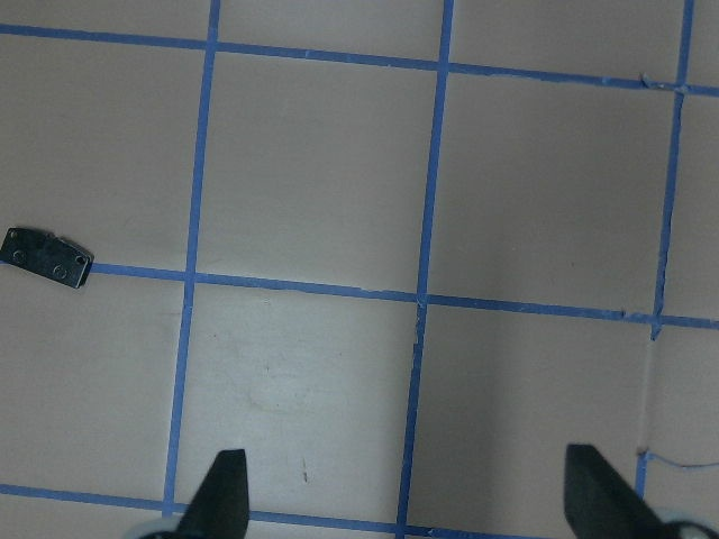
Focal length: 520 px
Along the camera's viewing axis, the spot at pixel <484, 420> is 53.6 cm out.
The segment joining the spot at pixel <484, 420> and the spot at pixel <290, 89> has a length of 39.5 cm.
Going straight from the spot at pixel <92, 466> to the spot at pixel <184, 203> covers 28.8 cm.
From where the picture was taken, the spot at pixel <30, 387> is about 53.7 cm away.
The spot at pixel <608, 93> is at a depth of 53.5 cm.
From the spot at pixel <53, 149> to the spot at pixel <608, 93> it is 57.5 cm.
